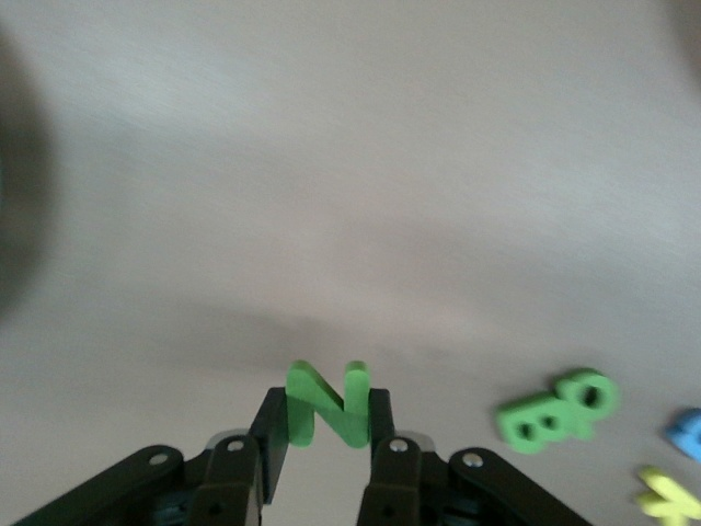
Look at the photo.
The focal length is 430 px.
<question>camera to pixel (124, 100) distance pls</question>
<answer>Around 0.187 metres.</answer>
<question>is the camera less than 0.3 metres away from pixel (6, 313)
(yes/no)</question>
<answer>Yes.</answer>
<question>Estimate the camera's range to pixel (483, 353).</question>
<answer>Around 0.207 metres.</answer>
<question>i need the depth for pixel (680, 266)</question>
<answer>Around 0.195 metres.</answer>
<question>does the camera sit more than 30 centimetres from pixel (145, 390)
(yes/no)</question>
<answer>No.</answer>
